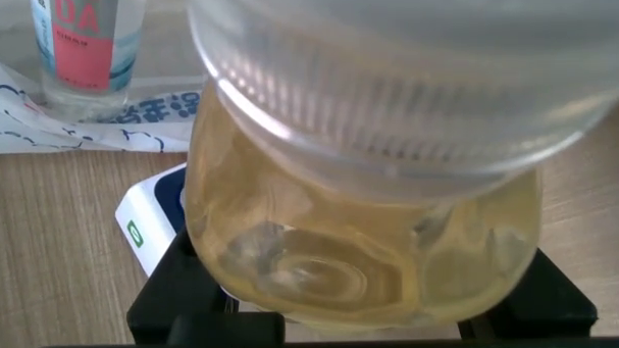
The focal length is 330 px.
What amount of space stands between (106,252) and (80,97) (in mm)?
109

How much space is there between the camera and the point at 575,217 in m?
0.369

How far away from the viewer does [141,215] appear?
0.207m

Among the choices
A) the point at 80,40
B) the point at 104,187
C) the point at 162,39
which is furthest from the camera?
the point at 162,39

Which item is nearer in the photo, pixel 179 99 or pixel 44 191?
pixel 44 191

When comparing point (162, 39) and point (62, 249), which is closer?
point (62, 249)

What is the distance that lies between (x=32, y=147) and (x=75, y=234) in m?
0.063

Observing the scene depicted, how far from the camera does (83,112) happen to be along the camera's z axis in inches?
9.49

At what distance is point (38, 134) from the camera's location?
0.666ft

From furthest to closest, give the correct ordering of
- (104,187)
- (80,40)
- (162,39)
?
(162,39) → (104,187) → (80,40)

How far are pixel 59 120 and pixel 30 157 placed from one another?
0.053 metres

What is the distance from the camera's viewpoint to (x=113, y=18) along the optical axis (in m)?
0.180

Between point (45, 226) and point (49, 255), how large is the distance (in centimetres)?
2.0

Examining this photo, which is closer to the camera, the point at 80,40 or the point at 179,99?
the point at 80,40

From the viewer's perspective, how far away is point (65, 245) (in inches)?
8.51

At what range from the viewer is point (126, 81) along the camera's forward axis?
9.34 inches

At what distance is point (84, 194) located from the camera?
23.3cm

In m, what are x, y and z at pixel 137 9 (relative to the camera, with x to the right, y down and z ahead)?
(-0.098, -0.093, 0.185)

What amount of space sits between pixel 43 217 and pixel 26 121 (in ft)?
0.211

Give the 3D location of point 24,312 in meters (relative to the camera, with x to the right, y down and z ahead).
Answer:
(-0.167, 0.082, 0.193)

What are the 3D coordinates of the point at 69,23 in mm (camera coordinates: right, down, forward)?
(-129, -81, 175)

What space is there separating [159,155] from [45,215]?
0.287 ft

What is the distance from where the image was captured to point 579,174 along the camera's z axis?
0.370m
